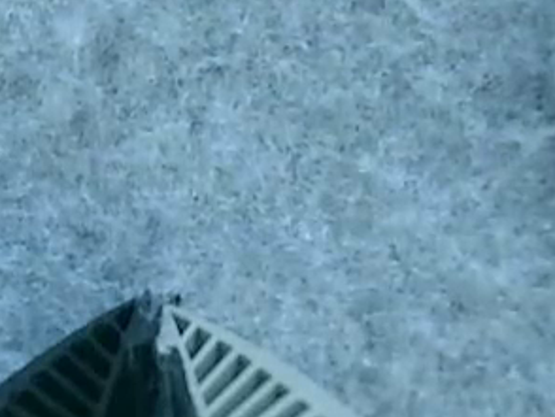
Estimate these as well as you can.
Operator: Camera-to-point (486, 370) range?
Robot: Around 13.2 cm.
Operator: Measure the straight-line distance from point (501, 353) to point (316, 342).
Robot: It comes to 2.8 cm.
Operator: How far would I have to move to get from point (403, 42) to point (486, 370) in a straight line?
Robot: My estimate is 5.1 cm.
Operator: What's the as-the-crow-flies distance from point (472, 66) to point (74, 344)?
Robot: Somewhere around 7.3 cm.
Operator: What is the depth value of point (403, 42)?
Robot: The depth is 13.4 cm.
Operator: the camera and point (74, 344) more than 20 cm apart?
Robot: No
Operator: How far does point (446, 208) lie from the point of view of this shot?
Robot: Looks like 13.3 cm.
